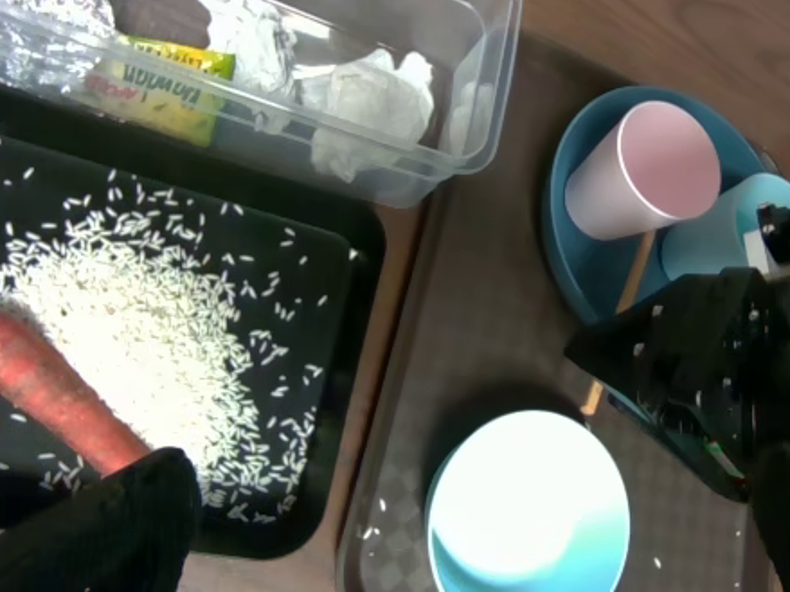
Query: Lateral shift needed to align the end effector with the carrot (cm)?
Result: left by 19.4 centimeters
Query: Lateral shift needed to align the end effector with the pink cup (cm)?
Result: right by 11.2 centimeters
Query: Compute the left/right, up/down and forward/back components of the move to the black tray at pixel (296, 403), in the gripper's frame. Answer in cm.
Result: left by 9.7 centimeters, down by 13.9 centimeters, forward by 18.8 centimeters
